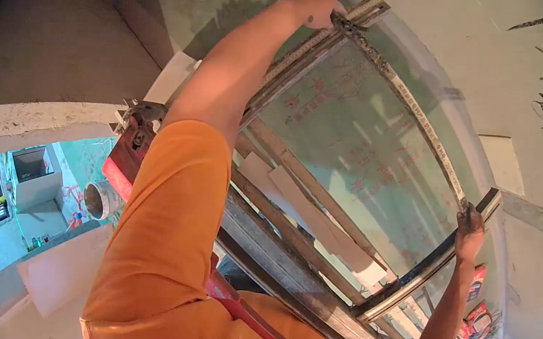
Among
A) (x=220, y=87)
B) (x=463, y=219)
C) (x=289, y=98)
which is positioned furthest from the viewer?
(x=289, y=98)

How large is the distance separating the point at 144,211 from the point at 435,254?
677 millimetres

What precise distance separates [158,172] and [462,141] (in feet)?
5.468

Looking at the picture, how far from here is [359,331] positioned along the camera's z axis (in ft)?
1.631

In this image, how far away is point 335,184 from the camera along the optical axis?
1287mm

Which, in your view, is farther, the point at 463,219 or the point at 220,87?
the point at 463,219

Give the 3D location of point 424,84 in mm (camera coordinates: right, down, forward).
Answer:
(1015, -605, 1142)

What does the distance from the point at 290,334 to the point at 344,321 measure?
25.1 cm

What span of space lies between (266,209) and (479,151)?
142.3 cm

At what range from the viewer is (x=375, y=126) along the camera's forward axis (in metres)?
1.184

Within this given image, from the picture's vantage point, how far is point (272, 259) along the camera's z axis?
20.02 inches

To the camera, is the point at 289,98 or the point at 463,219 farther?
the point at 289,98

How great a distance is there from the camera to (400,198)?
1.237m

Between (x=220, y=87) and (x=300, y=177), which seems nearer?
(x=220, y=87)

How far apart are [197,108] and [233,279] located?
1.857 ft

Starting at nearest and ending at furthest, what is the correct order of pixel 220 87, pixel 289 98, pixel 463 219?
pixel 220 87
pixel 463 219
pixel 289 98

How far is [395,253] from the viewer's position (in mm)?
1303

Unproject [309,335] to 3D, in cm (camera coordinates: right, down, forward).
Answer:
(8.0, 35.6, 36.9)

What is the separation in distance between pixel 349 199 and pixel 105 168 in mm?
1274

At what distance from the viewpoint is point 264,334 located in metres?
0.273

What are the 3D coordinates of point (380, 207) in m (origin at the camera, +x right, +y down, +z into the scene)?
(0.699, 0.235, 1.268)

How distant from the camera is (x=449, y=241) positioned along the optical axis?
1.478 ft

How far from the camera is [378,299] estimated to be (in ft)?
1.649
